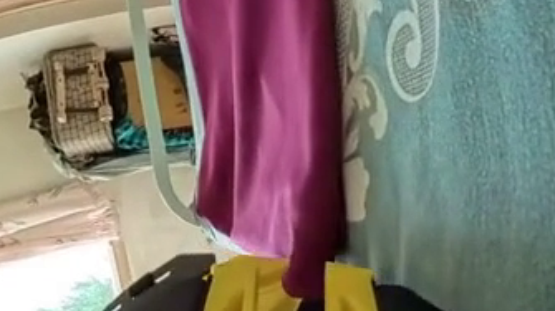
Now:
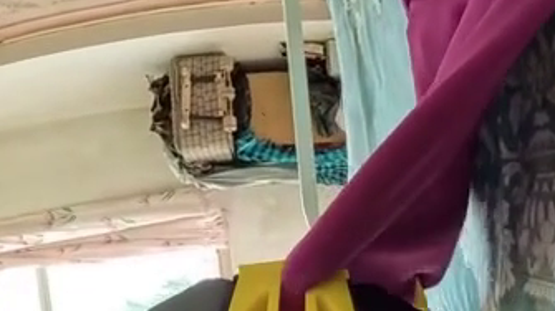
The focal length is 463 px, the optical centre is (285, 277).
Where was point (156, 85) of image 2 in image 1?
[31, 82]
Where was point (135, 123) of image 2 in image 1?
[14, 123]
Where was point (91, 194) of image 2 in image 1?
out of view
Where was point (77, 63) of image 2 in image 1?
out of view
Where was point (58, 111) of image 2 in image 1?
out of view
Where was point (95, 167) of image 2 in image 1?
out of view
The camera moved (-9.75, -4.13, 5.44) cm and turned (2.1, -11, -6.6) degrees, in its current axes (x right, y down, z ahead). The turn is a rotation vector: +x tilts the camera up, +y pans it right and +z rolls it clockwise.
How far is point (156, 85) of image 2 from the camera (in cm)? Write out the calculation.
In image 1: (31, 82)
Lens distortion: too large to triangulate
Estimated depth ≈ 240.0 cm
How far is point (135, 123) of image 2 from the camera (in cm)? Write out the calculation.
In image 1: (14, 123)
Lens distortion: too large to triangulate
Estimated depth ≈ 302.8 cm
